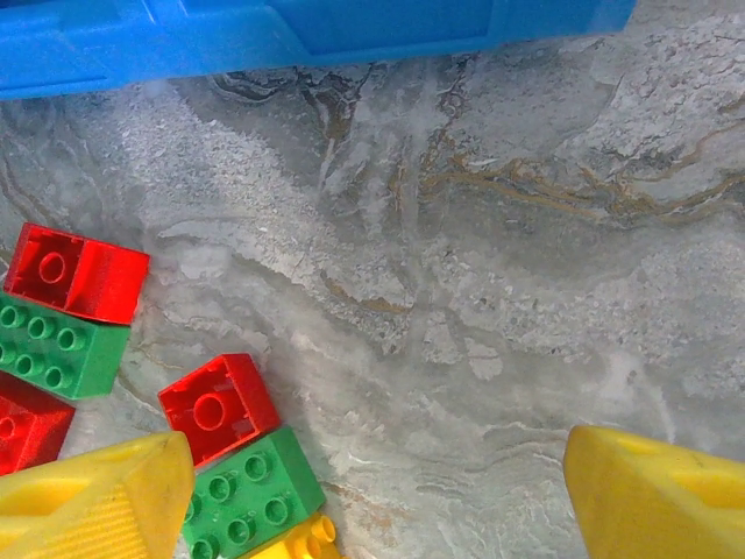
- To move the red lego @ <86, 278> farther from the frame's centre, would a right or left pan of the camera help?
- right
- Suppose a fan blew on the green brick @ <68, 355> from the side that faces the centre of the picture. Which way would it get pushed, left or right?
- left
